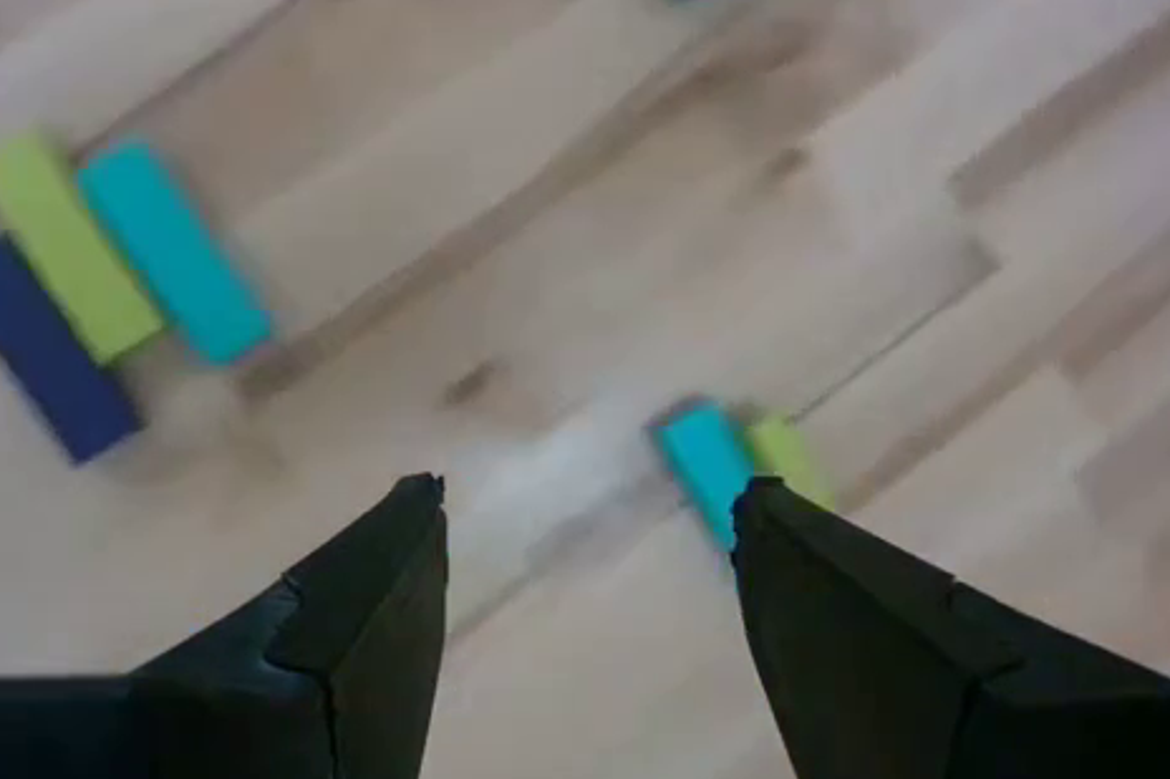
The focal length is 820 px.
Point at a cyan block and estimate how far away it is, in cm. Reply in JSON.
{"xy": [699, 437], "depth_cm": 29.2}
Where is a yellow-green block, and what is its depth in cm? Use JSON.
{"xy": [26, 180], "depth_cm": 25.8}
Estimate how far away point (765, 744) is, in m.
0.31
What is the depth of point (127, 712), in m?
0.04
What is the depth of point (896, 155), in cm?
31.5
